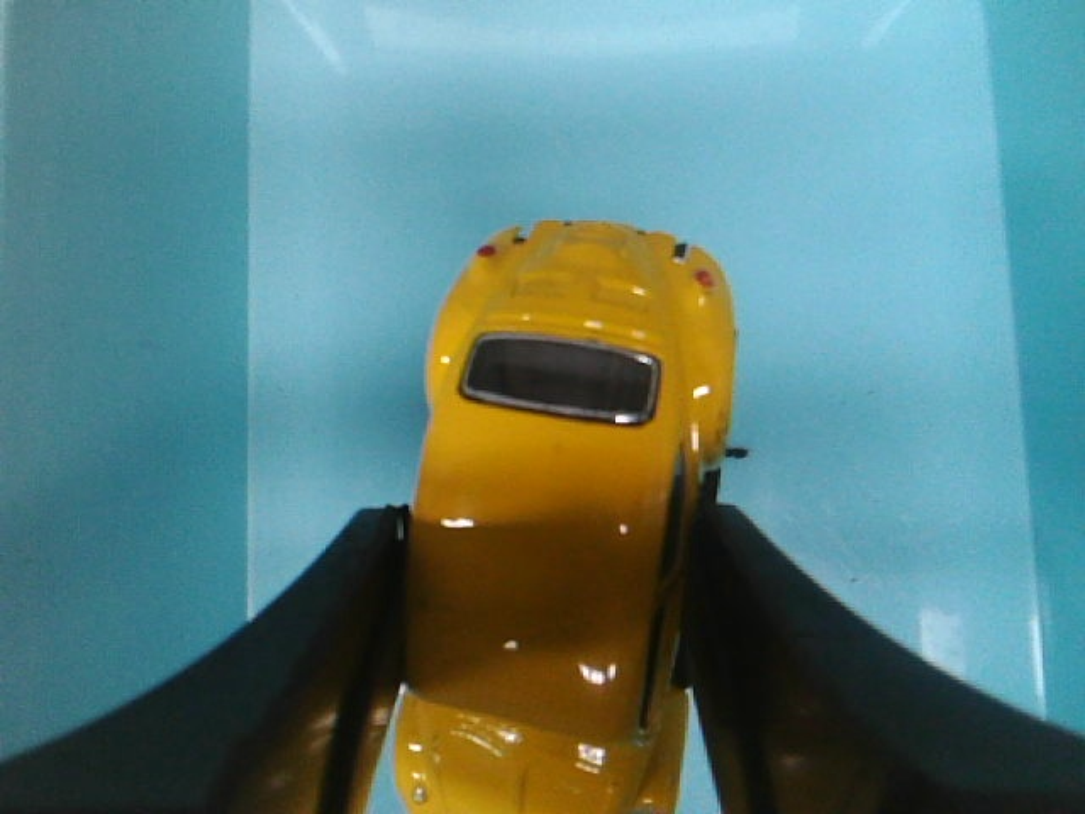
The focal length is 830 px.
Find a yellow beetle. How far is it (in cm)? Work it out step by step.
Pixel: (582, 360)
Endpoints: (543, 729), (596, 223)
Size in pixels = √((596 - 543)² + (729 - 223)²) = 509 px
Real size ≈ 7.1 cm
Distance = focal length × real size / size in pixels = 830 × 7.1 / 509 = 11.6 cm
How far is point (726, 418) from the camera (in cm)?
11.7
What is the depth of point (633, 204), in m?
0.245
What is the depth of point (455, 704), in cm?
10.9
